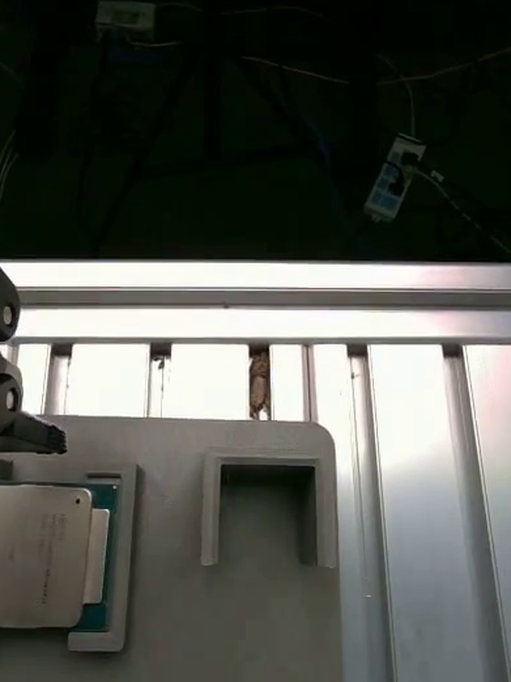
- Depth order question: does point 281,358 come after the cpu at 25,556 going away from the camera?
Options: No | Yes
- Yes
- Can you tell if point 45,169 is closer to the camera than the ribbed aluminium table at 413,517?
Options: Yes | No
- No
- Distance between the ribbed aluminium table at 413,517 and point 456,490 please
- 2.0 cm
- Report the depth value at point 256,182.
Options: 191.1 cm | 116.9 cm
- 116.9 cm
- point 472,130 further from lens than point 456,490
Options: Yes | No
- Yes
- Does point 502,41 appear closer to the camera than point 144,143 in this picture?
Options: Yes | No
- No
